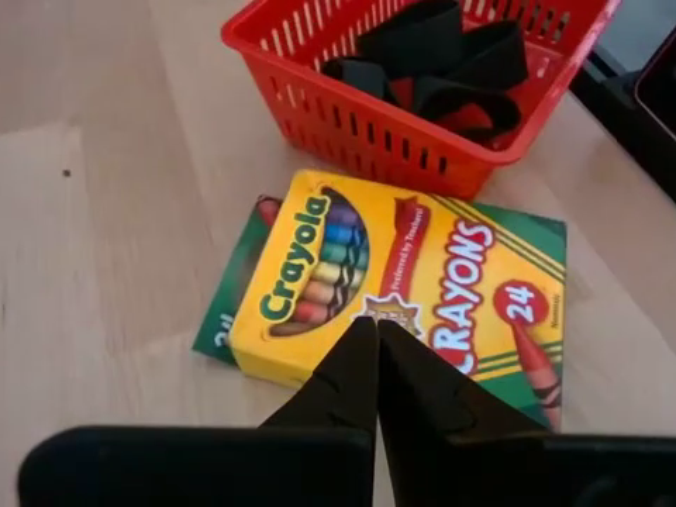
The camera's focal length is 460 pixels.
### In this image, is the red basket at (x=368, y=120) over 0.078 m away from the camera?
Yes.

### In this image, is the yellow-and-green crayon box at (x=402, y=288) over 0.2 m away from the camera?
No.

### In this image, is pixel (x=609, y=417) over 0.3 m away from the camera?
No.

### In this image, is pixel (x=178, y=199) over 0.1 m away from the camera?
Yes.

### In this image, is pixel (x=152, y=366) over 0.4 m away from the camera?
No.

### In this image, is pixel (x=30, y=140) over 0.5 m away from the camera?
No.

